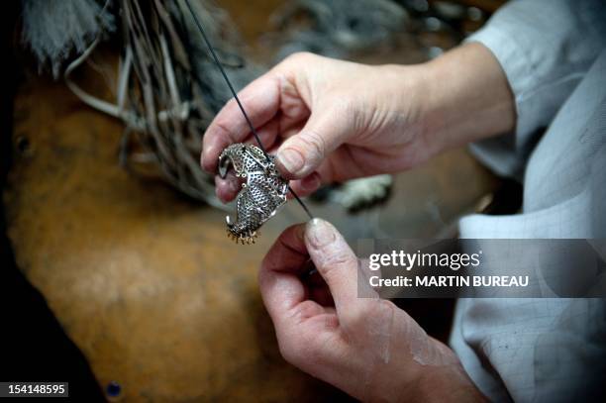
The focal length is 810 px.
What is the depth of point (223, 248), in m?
0.588
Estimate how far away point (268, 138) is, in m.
0.580
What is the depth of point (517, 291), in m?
0.499
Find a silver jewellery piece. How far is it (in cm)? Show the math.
Position in the image: (252, 190)
Endpoints: (251, 145), (253, 242)
Apparent span = sqrt((253 - 251)^2 + (242 - 145)^2) = 97 px
Real span ≈ 5.8 cm
Depth = focal length * real span / apparent span = 810 * 5.8 / 97 = 48.4 cm
